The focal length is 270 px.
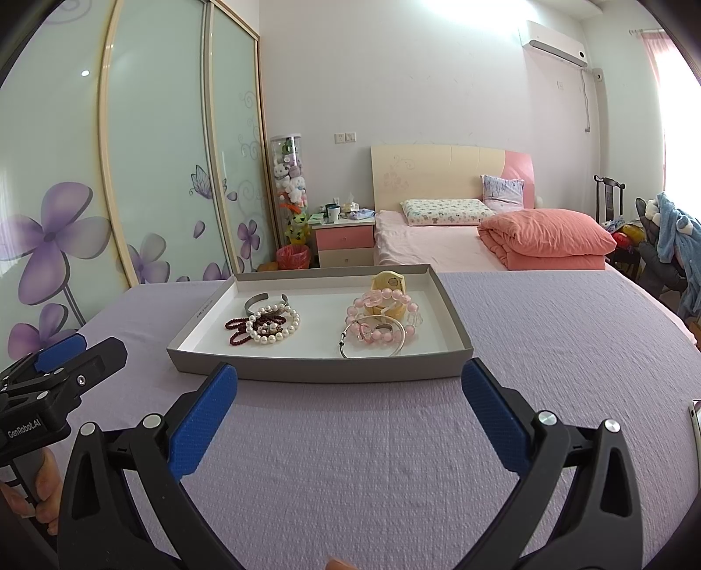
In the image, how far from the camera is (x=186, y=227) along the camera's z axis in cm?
114.8

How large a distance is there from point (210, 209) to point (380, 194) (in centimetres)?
132.7

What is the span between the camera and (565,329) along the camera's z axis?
0.273m

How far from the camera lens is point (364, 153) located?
2049mm

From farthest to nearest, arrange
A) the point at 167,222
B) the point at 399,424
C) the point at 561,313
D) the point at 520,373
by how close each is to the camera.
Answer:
the point at 167,222, the point at 561,313, the point at 520,373, the point at 399,424

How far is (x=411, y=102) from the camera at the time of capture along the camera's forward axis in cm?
182.7

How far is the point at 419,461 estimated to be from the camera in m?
0.168

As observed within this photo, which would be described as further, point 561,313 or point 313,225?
point 313,225

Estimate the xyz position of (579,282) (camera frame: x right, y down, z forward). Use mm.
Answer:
(438, -5, 377)

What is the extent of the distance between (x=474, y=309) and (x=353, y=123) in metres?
2.101

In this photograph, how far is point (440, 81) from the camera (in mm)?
1708

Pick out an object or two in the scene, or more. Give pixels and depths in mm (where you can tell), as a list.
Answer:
- pink bead bracelet (384, 309)
- shallow grey tray (316, 372): 240 mm
- white pearl bracelet (274, 327)
- silver cuff bracelet (266, 301)
- dark red bead strand (240, 329)
- thin silver bangle (373, 338)

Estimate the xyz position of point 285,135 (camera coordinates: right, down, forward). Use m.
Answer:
(-0.511, -1.193, 1.882)

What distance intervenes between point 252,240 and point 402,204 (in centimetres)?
118.1

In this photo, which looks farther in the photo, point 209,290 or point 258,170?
point 258,170

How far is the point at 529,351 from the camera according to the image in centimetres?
25.4

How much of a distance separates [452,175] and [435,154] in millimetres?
220

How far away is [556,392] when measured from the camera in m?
0.193
